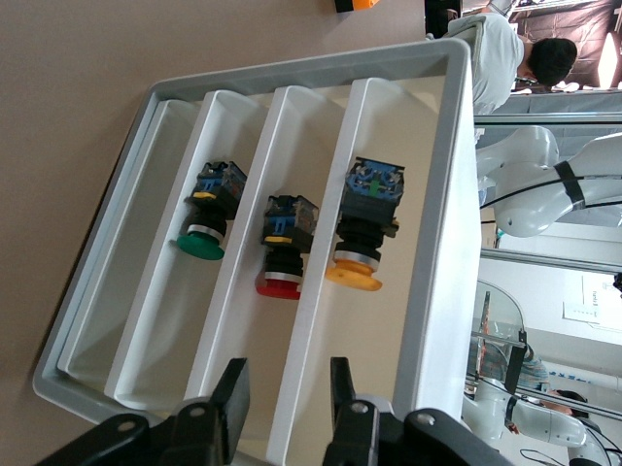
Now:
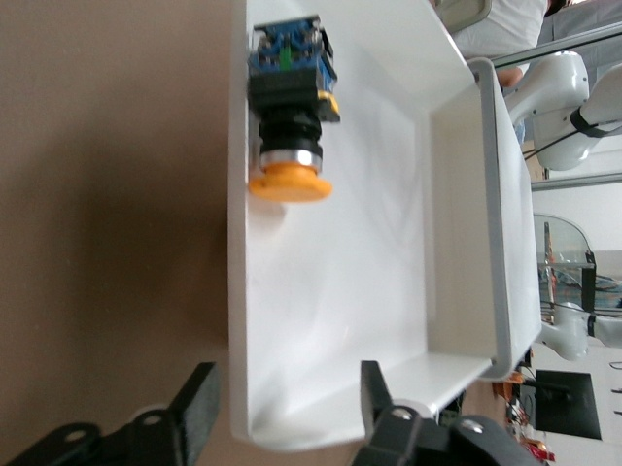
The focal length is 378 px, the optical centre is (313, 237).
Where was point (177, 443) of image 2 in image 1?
on the gripper
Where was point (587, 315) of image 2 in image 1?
[509, 396]
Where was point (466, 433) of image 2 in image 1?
on the gripper
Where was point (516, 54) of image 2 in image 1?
[492, 117]
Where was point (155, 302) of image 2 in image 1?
out of view
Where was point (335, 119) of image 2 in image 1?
moved
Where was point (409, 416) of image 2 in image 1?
on the gripper
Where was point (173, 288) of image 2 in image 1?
out of view
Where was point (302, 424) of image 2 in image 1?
out of view
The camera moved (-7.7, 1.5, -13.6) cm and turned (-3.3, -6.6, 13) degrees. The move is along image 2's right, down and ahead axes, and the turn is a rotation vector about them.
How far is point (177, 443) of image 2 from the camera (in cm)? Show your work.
Match in image 1: it moves with the camera, so can't triangulate
Estimated depth ~ 10.2 cm
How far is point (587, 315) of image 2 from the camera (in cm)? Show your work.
Match in image 1: (509, 396)
Lens distortion: small
With the camera's turn undone = (509, 396) rotated by (3.3, 6.6, -13) degrees = (594, 327)
Disparity in y = 327 - 315 = 12 px
Pixels from centre = 327 - 237 = 90 px
Depth = (focal length * move down - pixels from centre * move ahead) / disparity = (378 * 1.5 - 90 * (-13.6)) / 12 = (567 - (-1224)) / 12 = 1791 / 12 = 149.2 cm
